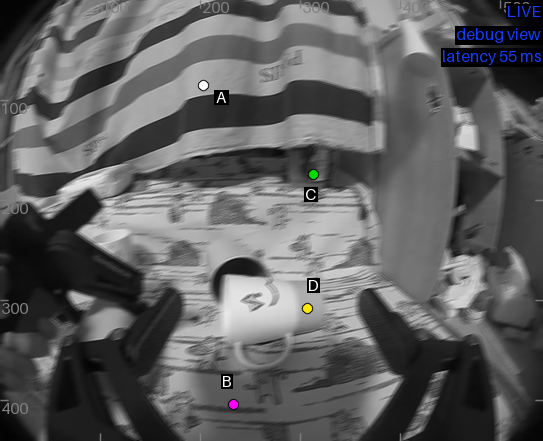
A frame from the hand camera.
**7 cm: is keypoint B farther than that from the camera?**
Yes

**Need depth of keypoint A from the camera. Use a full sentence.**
From the lens, keypoint A is about 28.8 cm away.

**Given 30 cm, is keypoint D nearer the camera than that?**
Yes

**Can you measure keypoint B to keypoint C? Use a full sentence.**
distance from keypoint B to keypoint C is roughly 36.8 cm

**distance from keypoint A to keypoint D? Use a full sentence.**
Keypoint A and keypoint D sit about 38.0 cm from each other.

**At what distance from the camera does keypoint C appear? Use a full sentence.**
Keypoint C appears at a camera distance of 37.5 cm.

